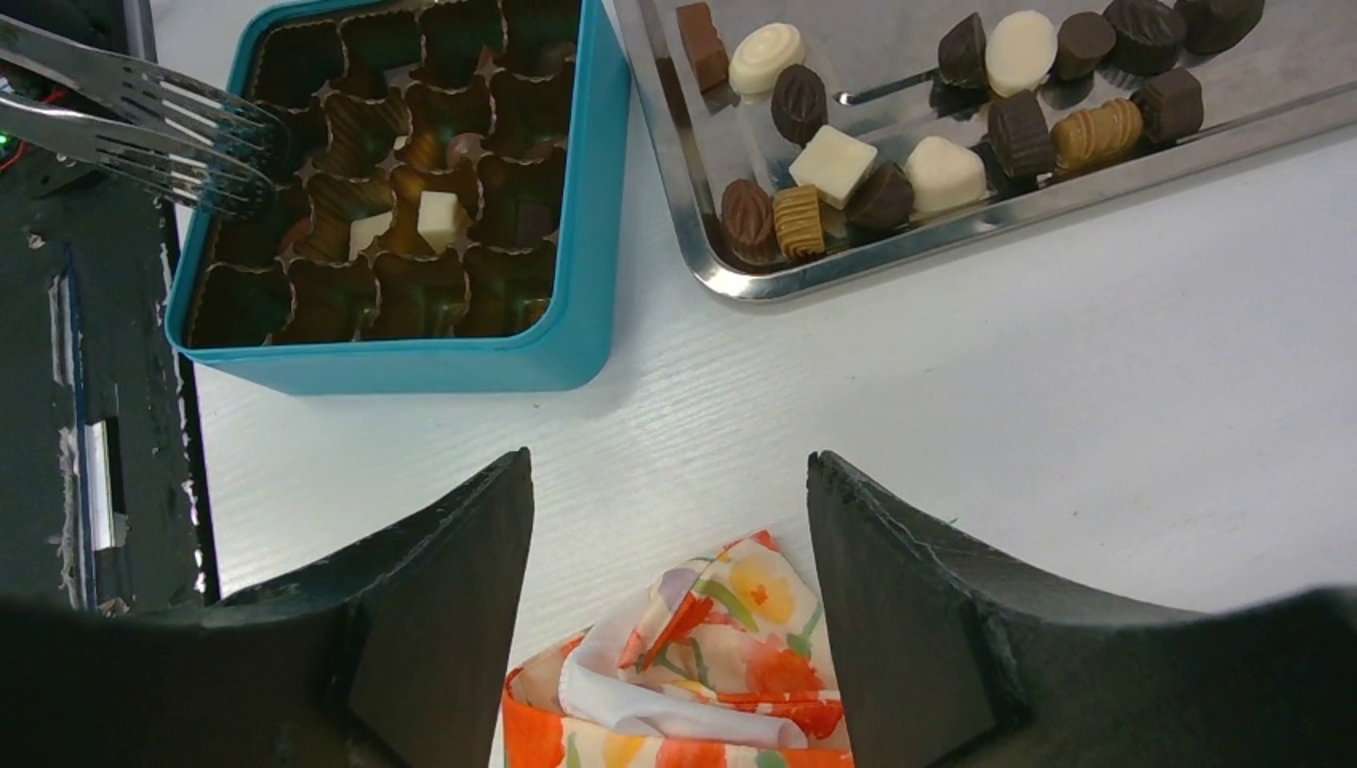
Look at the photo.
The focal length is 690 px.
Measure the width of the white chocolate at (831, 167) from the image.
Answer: Approximately 2.8cm.
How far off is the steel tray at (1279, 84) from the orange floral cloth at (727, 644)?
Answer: Approximately 31.3cm.
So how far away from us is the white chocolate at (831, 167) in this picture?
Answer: Approximately 29.1cm.
